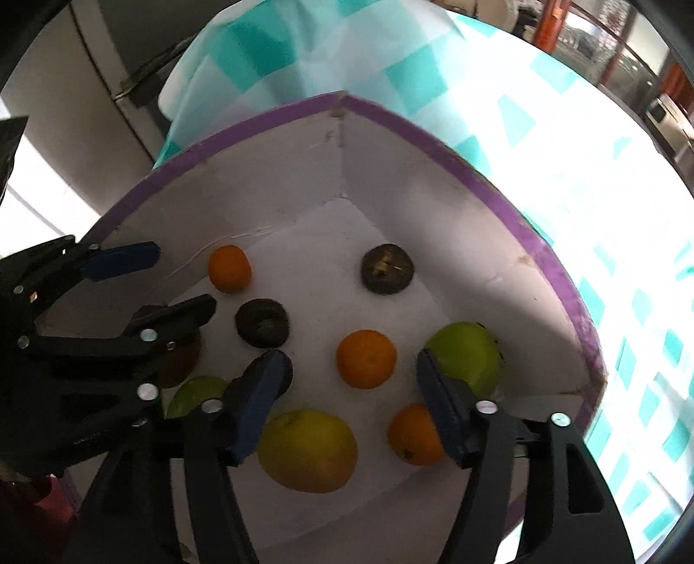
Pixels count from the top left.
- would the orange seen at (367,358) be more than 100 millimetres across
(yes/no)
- no
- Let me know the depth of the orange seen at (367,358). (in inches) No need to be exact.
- Close to 7 inches.
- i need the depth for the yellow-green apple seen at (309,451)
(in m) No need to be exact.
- It's 0.13 metres away.
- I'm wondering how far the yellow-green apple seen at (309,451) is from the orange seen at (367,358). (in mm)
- approx 69 millimetres
